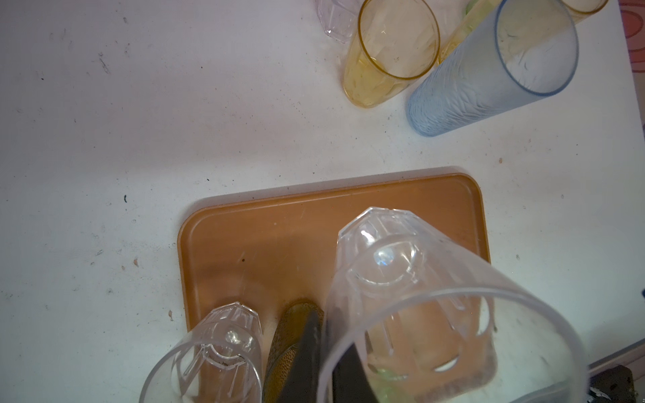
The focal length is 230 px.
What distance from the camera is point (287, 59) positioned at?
278mm

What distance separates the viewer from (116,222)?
23.6cm

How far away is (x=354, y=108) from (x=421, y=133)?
97 mm

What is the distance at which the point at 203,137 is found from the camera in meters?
0.255

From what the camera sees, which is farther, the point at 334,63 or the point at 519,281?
the point at 519,281

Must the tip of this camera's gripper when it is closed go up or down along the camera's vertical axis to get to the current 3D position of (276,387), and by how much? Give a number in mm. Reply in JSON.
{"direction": "down", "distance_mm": 76}

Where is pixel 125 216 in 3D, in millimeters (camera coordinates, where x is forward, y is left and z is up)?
(238, 210, -18)

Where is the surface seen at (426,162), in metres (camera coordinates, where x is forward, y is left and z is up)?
(0.311, -0.140, 0.046)

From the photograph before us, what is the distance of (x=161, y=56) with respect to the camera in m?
0.250

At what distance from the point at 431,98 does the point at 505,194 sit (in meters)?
0.198

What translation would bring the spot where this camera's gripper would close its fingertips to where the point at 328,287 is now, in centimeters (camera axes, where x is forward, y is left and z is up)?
(17.9, -0.5, -5.0)

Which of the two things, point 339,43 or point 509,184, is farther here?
point 509,184

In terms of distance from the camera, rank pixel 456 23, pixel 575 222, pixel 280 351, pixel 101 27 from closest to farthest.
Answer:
pixel 280 351 < pixel 101 27 < pixel 456 23 < pixel 575 222

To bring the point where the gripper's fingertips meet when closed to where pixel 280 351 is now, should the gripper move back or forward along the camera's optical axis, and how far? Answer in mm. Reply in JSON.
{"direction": "forward", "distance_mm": 80}

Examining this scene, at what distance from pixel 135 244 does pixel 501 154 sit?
485 millimetres

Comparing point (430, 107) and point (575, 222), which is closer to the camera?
point (430, 107)

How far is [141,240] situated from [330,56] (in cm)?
29.6

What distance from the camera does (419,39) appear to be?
236mm

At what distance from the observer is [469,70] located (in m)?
0.196

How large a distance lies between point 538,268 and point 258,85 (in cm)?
46.7

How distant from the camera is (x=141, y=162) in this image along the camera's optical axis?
24.2cm

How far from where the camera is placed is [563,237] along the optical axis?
354 mm

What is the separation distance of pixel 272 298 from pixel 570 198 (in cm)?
47.5

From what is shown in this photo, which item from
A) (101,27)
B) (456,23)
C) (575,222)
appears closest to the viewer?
(101,27)

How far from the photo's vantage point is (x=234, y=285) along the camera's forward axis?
253 millimetres

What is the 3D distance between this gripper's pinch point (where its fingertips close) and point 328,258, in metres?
0.181

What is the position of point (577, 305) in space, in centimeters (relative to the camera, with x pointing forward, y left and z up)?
(35.4, -39.7, -15.8)
